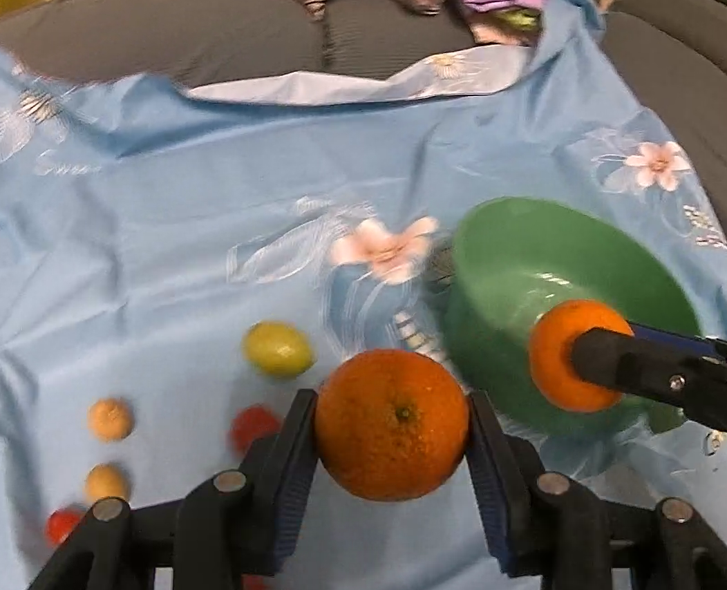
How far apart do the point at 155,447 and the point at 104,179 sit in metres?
0.331

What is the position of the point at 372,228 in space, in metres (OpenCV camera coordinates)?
(0.007, -0.060, 0.377)

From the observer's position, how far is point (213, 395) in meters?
0.257

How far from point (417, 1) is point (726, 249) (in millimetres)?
608

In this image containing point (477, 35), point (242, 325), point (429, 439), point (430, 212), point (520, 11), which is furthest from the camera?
point (477, 35)

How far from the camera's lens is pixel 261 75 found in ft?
1.663

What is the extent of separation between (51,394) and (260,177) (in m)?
0.297

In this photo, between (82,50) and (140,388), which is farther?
(82,50)

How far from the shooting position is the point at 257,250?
1.017 ft

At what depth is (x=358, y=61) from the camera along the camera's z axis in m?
0.563

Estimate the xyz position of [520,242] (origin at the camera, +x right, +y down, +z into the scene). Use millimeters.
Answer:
(135, -46, 349)

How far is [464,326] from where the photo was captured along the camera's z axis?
0.803 feet

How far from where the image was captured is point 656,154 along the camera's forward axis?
0.568 meters

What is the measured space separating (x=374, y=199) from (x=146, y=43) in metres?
0.356

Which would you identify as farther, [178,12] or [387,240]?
[178,12]

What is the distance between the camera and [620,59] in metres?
0.635

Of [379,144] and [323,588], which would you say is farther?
[379,144]

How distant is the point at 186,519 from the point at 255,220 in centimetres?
33.6

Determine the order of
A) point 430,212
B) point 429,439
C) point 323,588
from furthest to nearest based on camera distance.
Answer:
point 430,212 > point 323,588 > point 429,439

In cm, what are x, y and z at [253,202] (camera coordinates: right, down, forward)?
(-10.8, -8.9, 39.7)

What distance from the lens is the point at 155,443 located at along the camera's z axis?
8.96 inches

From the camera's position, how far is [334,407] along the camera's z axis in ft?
0.332

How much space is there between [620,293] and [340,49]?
0.500 metres
